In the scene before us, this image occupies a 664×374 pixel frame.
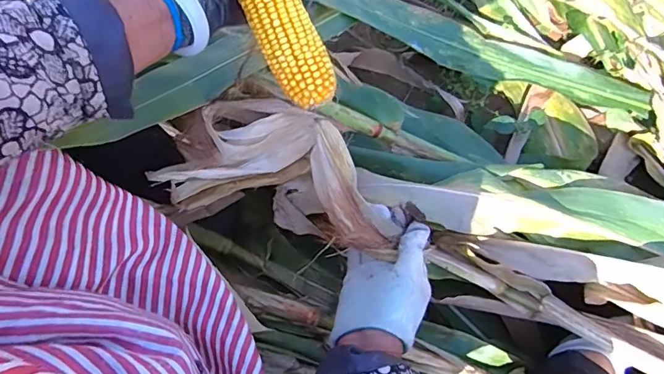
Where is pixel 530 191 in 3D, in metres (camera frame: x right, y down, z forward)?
(0.255, 0.005, 0.601)

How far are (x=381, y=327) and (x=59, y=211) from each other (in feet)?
0.895

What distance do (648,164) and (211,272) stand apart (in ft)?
2.396

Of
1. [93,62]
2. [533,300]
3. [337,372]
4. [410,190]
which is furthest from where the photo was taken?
[533,300]

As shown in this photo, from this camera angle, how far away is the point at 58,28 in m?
0.303

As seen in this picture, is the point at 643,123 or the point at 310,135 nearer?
the point at 310,135

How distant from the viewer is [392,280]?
403mm

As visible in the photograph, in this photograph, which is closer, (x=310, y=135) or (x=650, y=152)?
(x=310, y=135)

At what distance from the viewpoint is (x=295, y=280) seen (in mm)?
641

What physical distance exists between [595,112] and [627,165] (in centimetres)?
10.5

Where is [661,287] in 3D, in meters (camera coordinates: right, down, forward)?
(0.391, 0.119, 0.555)

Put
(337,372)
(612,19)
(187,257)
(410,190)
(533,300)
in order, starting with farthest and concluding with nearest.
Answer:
(612,19), (533,300), (410,190), (187,257), (337,372)

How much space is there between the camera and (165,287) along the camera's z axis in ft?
1.366

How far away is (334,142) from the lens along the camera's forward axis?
0.528 m

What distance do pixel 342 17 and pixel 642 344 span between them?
590 mm

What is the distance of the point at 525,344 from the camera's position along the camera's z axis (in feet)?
2.302

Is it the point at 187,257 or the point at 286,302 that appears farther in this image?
the point at 286,302

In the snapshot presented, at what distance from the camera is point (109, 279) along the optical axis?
0.394 meters

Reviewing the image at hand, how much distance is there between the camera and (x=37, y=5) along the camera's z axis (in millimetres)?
305

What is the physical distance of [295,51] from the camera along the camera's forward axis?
41.7 cm

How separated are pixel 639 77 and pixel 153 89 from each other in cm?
74.2

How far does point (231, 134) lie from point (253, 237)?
0.240 metres

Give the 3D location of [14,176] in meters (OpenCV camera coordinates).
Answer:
(-0.235, -0.008, 0.346)
